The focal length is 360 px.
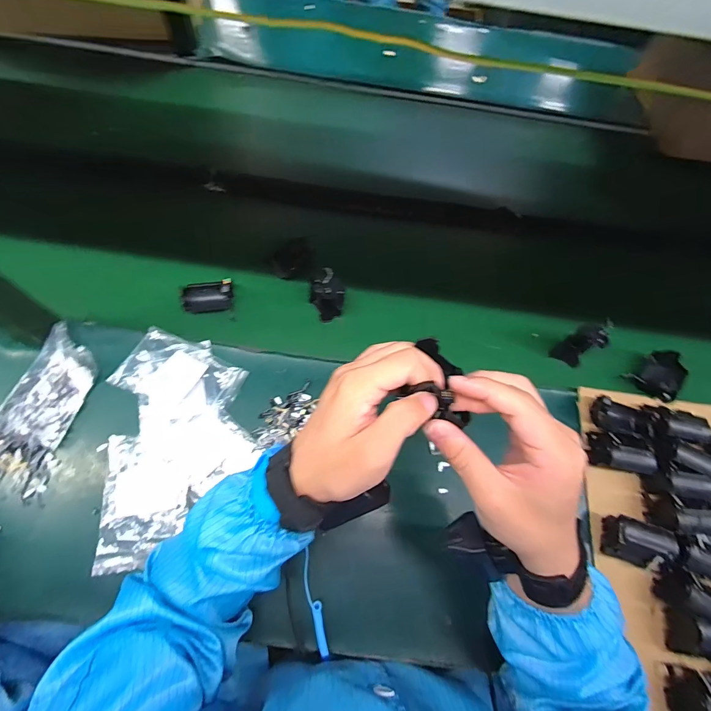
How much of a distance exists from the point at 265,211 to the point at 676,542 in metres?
0.827

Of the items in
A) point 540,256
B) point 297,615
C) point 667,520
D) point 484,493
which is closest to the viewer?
point 484,493

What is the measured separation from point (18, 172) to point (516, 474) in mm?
705

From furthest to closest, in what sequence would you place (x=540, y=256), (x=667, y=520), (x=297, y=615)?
1. (x=540, y=256)
2. (x=667, y=520)
3. (x=297, y=615)

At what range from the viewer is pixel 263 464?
0.287 metres

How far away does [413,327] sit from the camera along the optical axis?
58.1 centimetres

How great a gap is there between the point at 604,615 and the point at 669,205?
1102 millimetres

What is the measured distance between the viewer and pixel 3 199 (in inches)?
18.95

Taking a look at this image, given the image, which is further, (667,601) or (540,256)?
(540,256)

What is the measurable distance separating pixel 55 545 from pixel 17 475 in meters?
0.101

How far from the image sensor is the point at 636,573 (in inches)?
17.43

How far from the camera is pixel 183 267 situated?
69.4 cm

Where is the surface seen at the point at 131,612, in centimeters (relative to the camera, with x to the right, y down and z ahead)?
(-18.0, 20.6, 29.3)

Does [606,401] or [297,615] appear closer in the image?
[297,615]

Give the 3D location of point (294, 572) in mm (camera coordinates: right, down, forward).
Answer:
(-63, 221, 371)

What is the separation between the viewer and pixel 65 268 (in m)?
0.542

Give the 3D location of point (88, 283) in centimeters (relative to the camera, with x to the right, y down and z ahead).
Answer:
(-41.5, -11.2, 56.7)

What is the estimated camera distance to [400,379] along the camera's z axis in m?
0.245

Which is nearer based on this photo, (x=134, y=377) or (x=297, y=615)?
(x=297, y=615)

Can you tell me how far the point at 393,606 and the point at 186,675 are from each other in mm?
241

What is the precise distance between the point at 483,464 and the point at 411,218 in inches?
23.04

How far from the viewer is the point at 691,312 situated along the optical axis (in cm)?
103.0

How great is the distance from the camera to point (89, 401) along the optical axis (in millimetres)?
474
